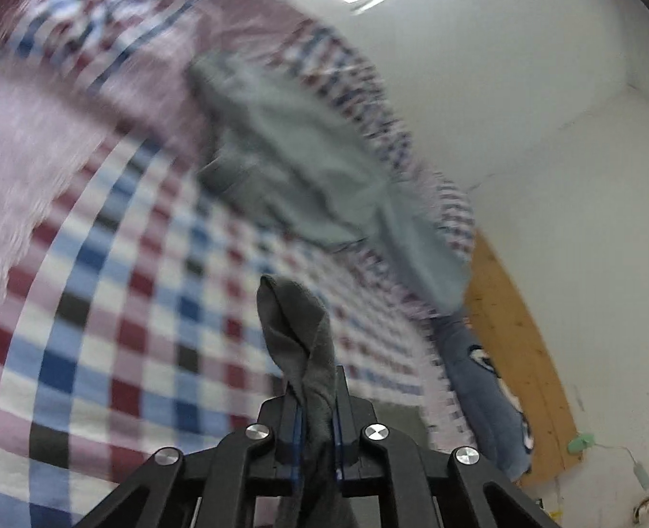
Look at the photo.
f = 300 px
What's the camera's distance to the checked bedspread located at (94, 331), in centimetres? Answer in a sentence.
The distance from the camera to the checked bedspread located at (94, 331) is 14.9 cm.
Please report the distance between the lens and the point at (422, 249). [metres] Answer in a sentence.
The camera is separated from the point at (422, 249) by 0.841 m.
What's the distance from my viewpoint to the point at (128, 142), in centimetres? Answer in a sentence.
The point at (128, 142) is at a depth of 27.7 cm.
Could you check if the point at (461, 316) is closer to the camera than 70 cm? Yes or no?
No.
